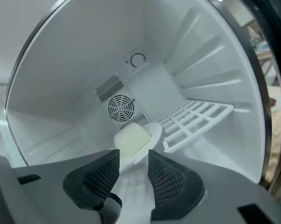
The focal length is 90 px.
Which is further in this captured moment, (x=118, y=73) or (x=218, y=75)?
(x=118, y=73)

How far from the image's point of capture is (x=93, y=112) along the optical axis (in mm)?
289

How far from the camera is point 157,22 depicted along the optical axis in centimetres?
12.0

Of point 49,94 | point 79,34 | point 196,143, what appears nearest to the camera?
point 79,34

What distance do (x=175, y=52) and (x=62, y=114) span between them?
35.8 cm

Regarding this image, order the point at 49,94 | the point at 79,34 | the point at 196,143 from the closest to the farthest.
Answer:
1. the point at 79,34
2. the point at 49,94
3. the point at 196,143

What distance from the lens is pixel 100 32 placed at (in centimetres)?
13.1

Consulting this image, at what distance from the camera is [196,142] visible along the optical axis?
285 millimetres

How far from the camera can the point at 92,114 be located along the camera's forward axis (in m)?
0.291

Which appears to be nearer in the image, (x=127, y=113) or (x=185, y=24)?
(x=185, y=24)

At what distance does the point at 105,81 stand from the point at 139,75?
0.107 meters

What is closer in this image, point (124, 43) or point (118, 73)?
point (124, 43)

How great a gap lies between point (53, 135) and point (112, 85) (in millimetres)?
224

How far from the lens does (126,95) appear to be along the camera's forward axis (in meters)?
0.270

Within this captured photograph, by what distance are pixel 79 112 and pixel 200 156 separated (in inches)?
16.51

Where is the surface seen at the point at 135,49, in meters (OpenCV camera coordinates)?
(-0.012, -0.181, 0.239)

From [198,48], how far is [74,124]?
37.6cm

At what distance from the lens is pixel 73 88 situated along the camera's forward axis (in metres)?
0.241

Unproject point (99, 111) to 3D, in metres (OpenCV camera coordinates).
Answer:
(-0.132, -0.002, 0.287)

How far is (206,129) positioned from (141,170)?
29.7 centimetres

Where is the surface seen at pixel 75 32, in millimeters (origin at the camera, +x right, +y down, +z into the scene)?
(-104, -128, 100)

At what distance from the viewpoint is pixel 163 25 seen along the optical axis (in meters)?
0.116

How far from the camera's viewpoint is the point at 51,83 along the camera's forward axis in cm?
15.6
